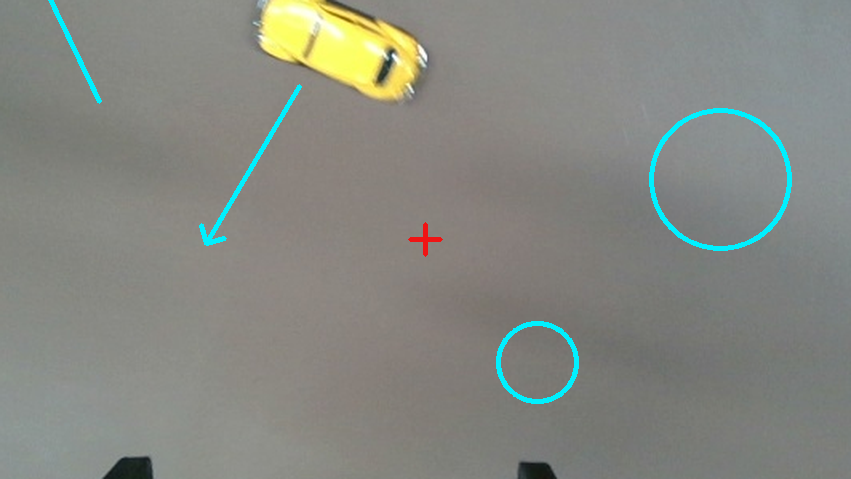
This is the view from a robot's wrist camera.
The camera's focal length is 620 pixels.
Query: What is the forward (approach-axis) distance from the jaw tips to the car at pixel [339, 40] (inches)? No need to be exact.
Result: Roughly 10 inches ahead of the tips.
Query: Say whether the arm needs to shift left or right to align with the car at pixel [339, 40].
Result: Should be left.
